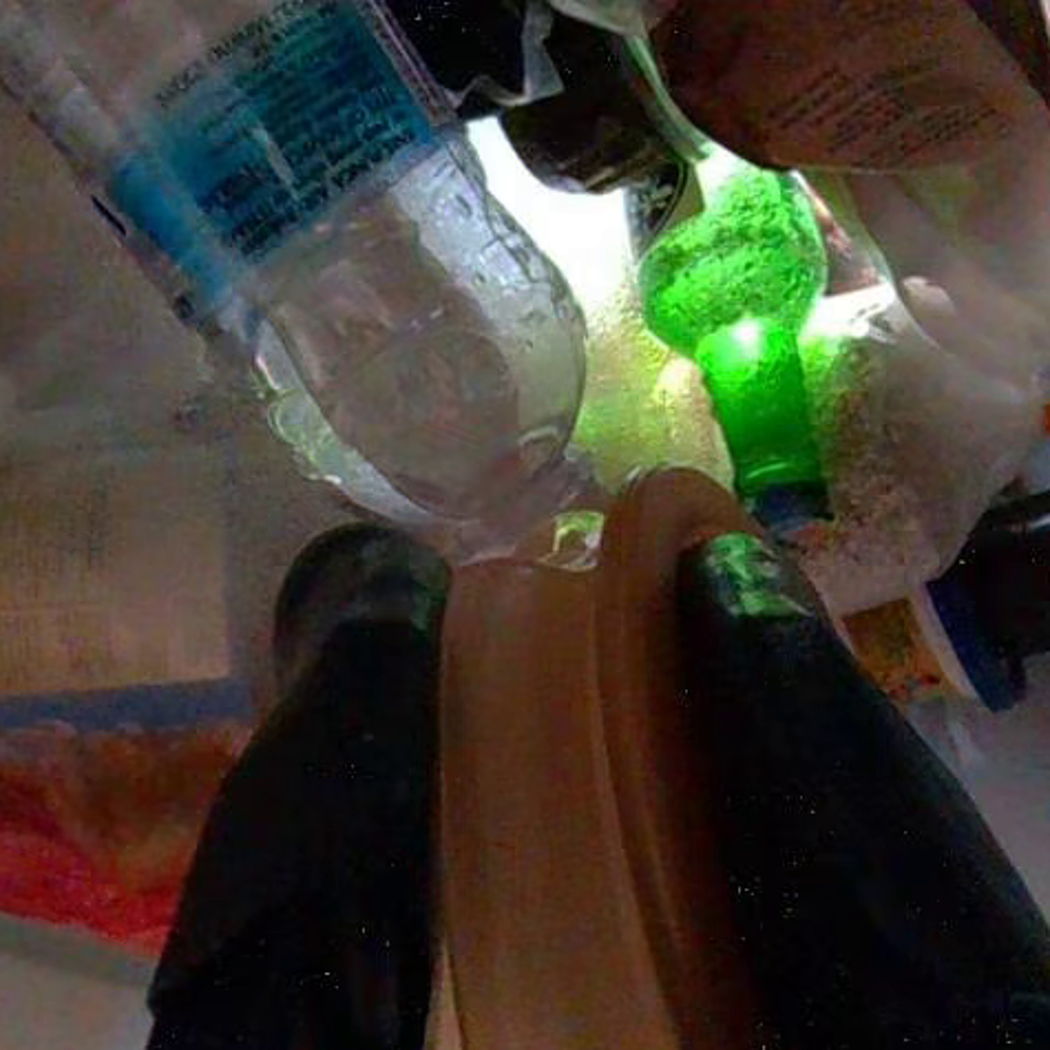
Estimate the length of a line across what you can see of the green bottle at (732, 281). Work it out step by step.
Actual span ≈ 10.2 cm
Opposite edges: (731, 175), (734, 467)
Apparent span = √((734 - 731)² + (467 - 175)²) = 292 px
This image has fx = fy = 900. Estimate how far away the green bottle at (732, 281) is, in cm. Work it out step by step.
Depth = focal length · actual span / apparent span = 900 · 10.2 / 292 = 31.4 cm
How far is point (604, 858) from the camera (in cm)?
6.8
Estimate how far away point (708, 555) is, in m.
0.08
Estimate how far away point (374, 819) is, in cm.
6.1
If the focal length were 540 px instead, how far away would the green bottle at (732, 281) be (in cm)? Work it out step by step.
Depth = focal length · actual span / apparent span = 540 · 10.2 / 292 = 18.9 cm
